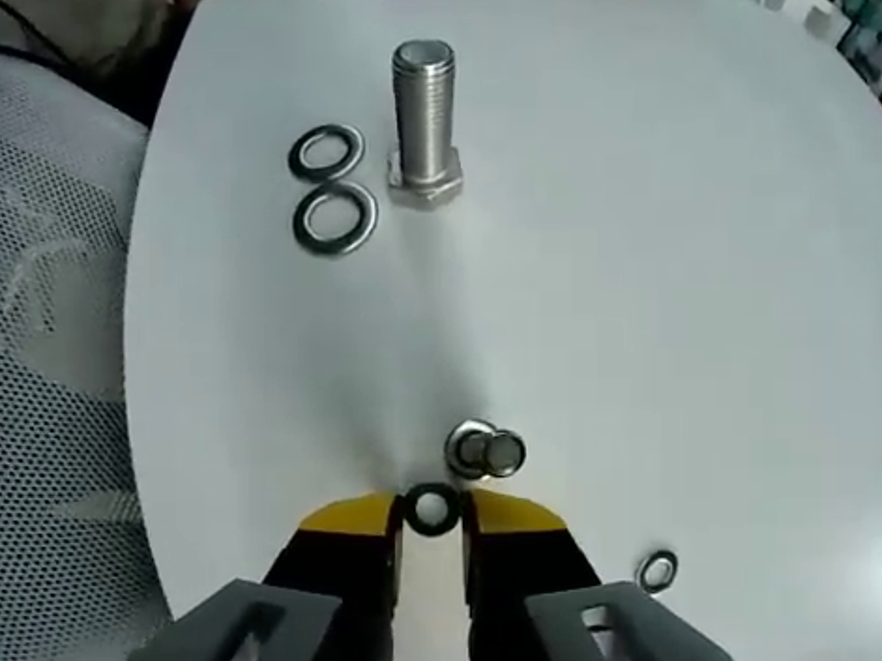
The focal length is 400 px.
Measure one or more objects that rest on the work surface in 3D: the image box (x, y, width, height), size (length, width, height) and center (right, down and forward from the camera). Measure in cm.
1. silver metal bolt: [388, 39, 75, 171]; [2.9, 2.3, 6.8]; [-0.6, -6.7, 12.8] cm

